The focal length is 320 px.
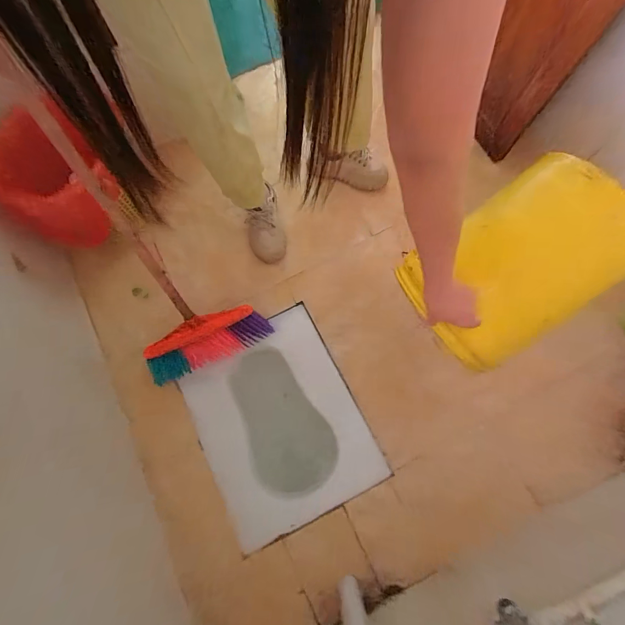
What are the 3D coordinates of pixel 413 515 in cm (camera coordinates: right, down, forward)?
(26.2, 52.6, 83.7)

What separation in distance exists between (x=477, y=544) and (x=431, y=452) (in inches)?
8.46

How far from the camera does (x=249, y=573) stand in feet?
2.708

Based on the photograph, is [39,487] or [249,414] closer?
[39,487]

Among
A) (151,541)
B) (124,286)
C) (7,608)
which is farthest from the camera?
(124,286)

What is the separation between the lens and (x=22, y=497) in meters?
0.529

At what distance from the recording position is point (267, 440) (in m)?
0.907

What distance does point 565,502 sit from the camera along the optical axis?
0.719 m

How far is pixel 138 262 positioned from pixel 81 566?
779 millimetres

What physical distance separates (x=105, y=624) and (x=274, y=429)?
50.6cm

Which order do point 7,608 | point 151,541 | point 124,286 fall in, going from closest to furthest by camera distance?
point 7,608, point 151,541, point 124,286

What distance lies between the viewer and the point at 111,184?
0.546 m

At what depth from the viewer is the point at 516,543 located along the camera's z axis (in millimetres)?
722

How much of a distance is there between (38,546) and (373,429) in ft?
2.428

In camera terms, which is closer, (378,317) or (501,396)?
(501,396)

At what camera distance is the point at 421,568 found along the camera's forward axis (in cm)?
78.2

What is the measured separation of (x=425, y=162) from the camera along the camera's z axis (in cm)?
33.4

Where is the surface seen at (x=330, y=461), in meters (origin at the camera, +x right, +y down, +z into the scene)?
(0.051, 0.413, 0.896)

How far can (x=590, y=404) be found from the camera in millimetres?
920

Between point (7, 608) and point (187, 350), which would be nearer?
point (7, 608)

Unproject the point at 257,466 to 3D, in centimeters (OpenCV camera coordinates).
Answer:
(-14.6, 41.2, 86.5)

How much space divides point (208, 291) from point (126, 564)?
70.1 centimetres

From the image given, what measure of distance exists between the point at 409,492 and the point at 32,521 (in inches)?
31.59
